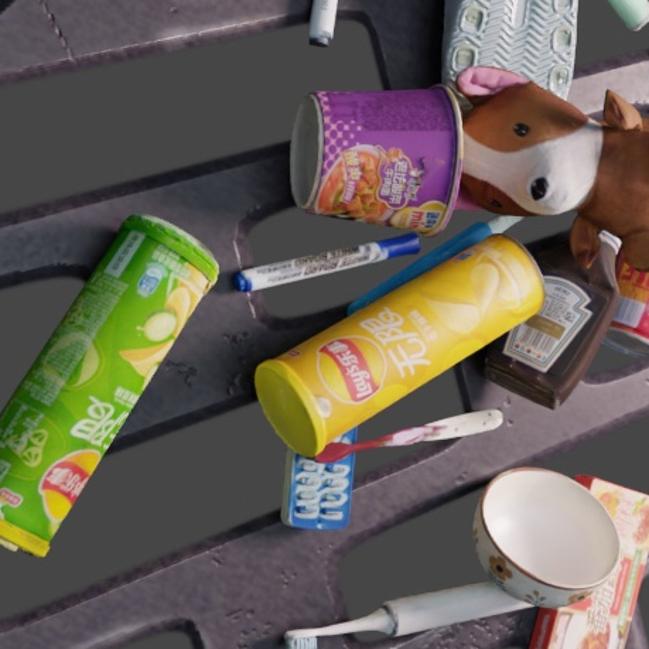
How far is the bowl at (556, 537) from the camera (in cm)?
98.4
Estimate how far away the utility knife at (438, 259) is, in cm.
98.6
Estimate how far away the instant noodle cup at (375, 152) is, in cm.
90.7
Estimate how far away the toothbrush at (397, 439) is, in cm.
95.0
